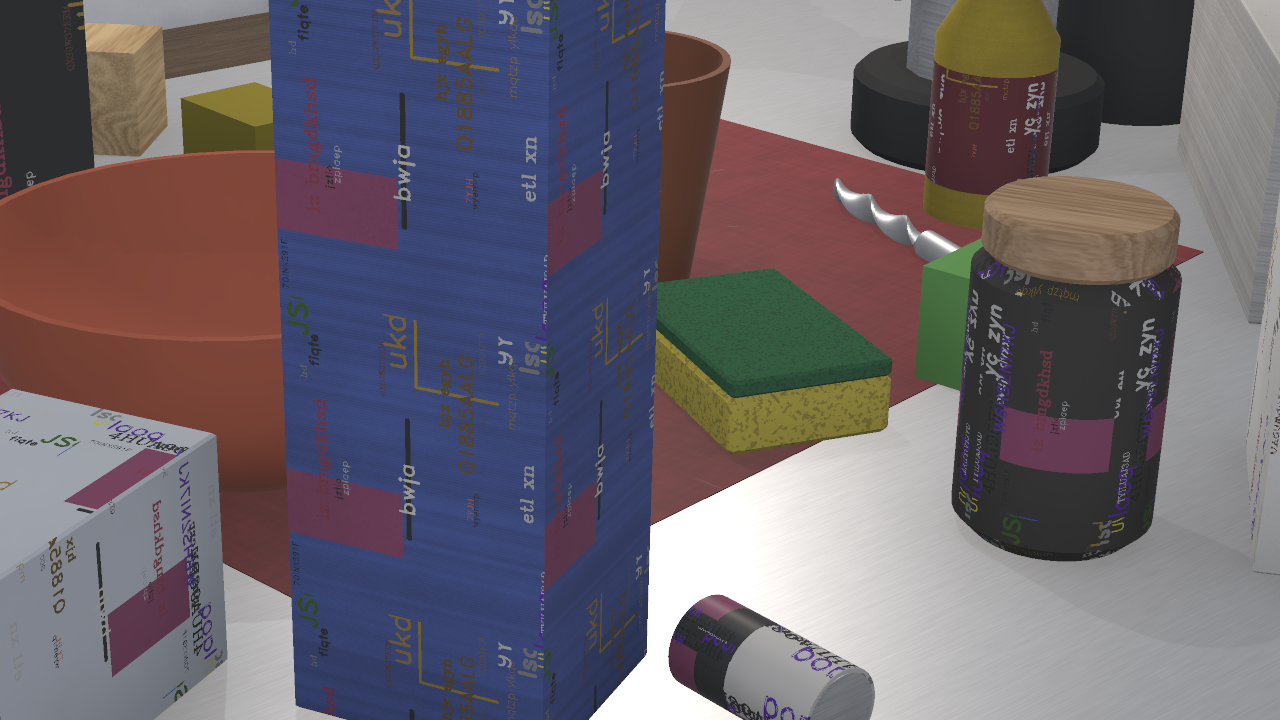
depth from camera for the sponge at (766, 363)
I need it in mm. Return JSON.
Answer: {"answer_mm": 756}
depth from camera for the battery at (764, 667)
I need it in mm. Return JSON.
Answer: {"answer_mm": 587}
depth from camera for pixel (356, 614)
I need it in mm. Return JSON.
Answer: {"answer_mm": 585}
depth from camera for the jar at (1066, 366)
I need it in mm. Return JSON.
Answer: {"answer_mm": 661}
